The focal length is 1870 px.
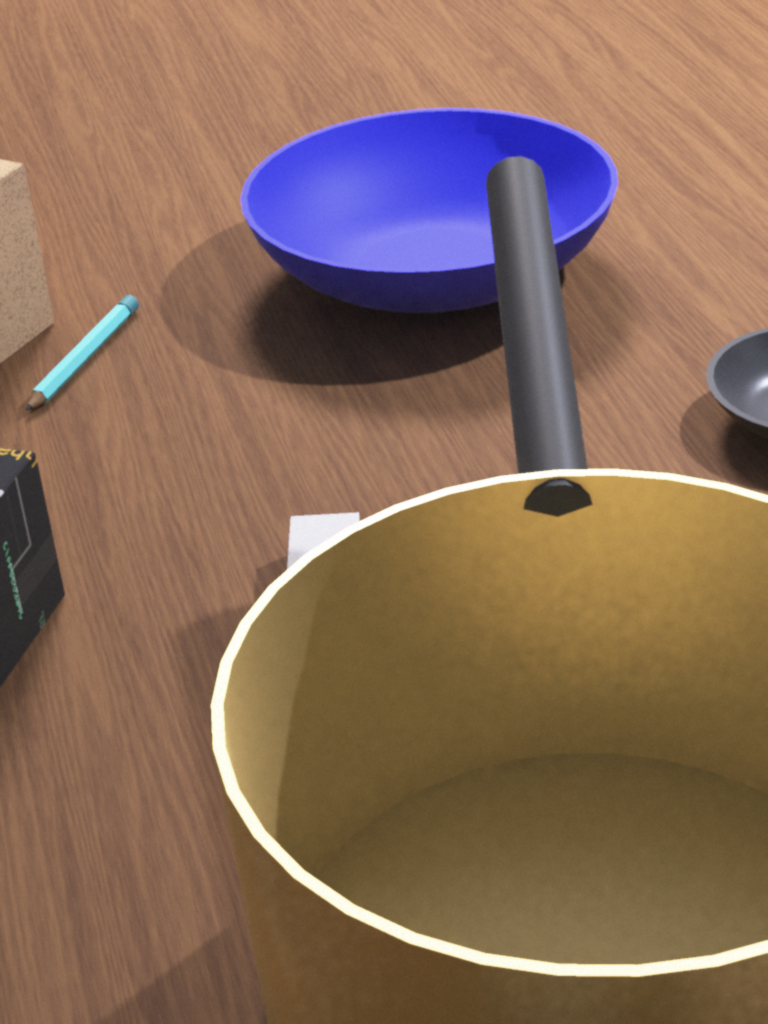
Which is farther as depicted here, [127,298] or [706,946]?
[127,298]

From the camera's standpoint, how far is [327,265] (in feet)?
2.78

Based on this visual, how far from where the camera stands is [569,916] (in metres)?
0.57

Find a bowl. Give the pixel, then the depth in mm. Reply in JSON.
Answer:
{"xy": [416, 204], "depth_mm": 975}

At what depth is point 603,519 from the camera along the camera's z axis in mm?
579

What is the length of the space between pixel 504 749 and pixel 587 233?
1.050ft

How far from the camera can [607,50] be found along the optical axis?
1.16 m

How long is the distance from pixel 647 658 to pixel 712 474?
7.21 inches

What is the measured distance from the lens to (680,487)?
565mm

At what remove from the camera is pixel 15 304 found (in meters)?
0.88

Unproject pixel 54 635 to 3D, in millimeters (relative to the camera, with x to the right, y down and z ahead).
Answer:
(-125, 47, 711)

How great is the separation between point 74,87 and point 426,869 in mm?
716

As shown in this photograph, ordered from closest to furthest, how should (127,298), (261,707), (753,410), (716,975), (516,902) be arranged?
(716,975) < (261,707) < (516,902) < (753,410) < (127,298)

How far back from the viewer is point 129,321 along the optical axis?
91.1cm

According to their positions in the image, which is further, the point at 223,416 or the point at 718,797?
the point at 223,416

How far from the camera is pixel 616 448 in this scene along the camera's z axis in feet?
2.59

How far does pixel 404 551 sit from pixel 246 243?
1.431 feet

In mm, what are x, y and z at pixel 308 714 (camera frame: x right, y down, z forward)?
(-23, 61, 565)
